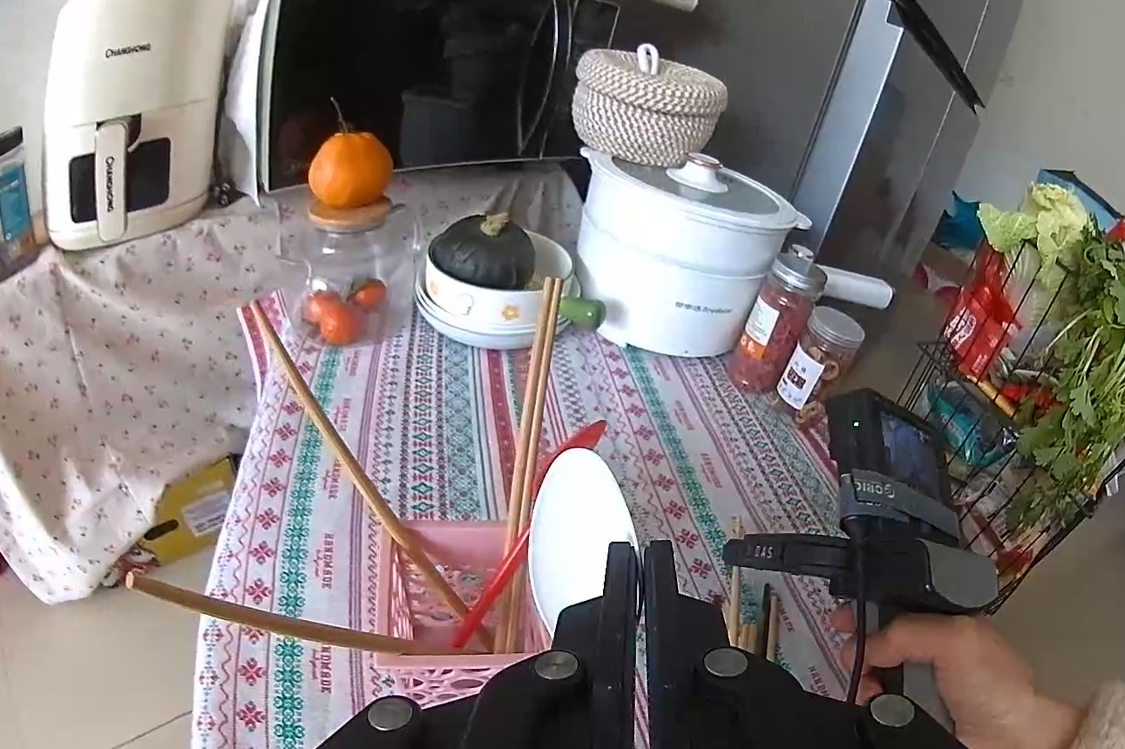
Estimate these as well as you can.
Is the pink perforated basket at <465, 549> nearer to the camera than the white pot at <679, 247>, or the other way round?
The pink perforated basket
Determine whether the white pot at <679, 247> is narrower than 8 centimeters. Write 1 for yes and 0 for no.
0
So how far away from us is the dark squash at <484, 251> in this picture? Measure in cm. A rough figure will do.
47 centimeters
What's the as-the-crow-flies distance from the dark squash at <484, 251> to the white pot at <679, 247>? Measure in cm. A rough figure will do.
18 centimeters
